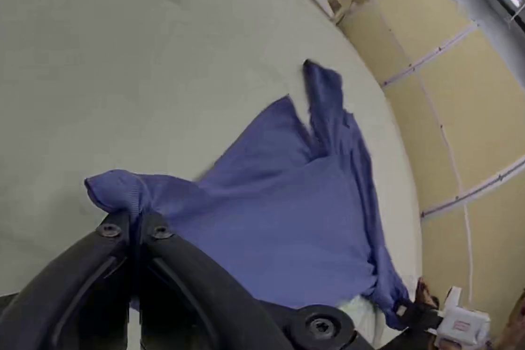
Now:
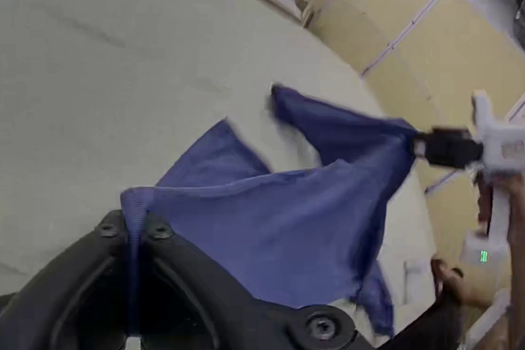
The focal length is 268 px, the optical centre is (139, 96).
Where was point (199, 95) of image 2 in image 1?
[254, 78]
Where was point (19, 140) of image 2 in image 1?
[68, 100]
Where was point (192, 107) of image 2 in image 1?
[248, 89]
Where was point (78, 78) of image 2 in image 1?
[138, 36]
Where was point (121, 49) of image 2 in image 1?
[181, 12]
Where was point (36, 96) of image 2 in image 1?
[91, 49]
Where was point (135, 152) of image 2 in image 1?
[195, 131]
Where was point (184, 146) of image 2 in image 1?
[241, 131]
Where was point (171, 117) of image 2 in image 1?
[230, 97]
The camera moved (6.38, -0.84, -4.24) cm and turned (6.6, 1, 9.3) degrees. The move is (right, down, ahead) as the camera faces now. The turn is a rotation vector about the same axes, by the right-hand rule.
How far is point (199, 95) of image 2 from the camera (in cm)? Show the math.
In image 1: (254, 78)
Lens distortion: too large to triangulate
Estimated depth ≈ 41.5 cm
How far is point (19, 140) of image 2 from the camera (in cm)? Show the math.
In image 1: (68, 100)
Lens distortion: too large to triangulate
Estimated depth ≈ 25.4 cm
